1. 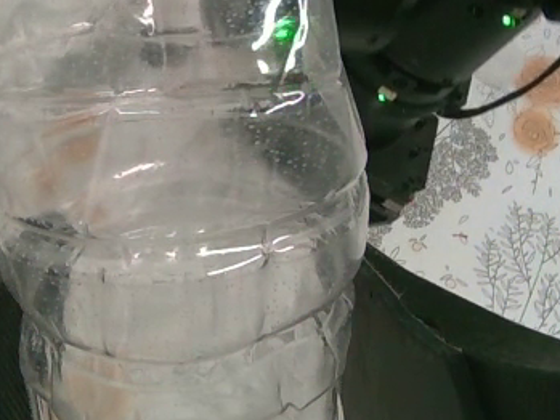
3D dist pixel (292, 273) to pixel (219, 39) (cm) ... 3.1
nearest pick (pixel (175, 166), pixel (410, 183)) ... pixel (175, 166)
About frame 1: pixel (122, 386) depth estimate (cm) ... 8.1
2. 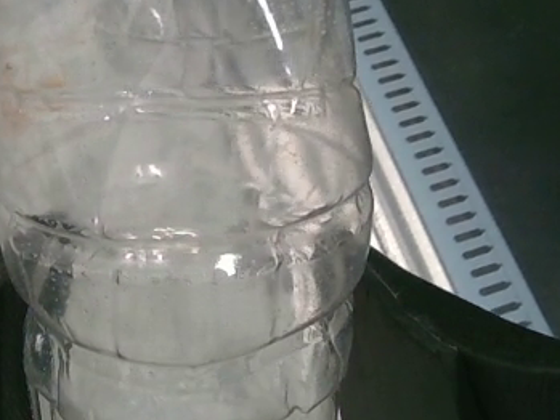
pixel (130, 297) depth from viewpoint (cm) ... 7.4
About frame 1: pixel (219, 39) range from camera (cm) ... 7.2
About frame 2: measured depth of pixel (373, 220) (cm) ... 38.8
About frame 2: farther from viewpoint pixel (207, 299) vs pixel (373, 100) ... pixel (373, 100)
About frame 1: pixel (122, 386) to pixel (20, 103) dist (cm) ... 3.9
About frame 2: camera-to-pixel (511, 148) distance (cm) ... 41.3
